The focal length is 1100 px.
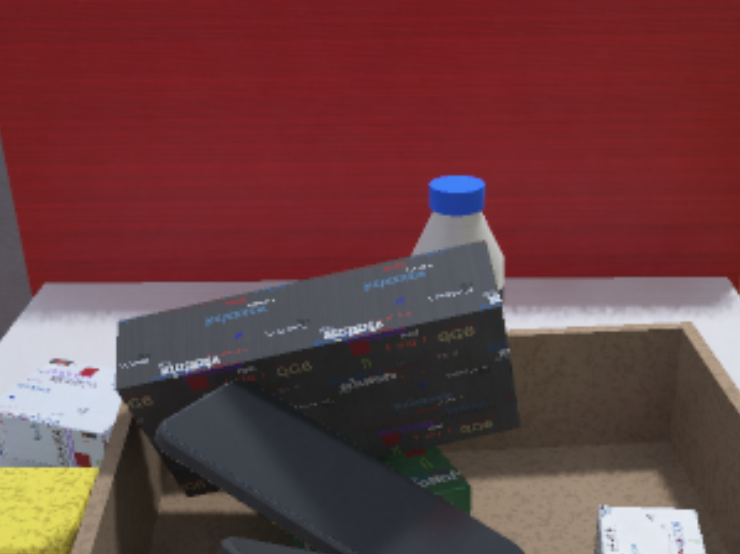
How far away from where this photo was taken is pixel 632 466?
59.8cm

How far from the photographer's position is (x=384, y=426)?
0.521m

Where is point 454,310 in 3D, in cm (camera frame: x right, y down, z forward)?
(3.6, 1.5, 47.0)

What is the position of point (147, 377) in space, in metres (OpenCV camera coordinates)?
(-0.096, 0.044, 0.480)

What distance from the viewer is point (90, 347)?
76.5 cm

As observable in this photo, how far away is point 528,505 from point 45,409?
0.910 feet

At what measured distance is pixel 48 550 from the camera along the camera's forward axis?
499 millimetres

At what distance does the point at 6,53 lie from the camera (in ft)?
2.646

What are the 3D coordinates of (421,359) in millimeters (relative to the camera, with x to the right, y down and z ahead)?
(23, 37, 487)

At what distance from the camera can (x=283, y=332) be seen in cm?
48.1

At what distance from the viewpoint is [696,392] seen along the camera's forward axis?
569mm

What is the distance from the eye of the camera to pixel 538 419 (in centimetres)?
61.1

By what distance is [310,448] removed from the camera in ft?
1.483
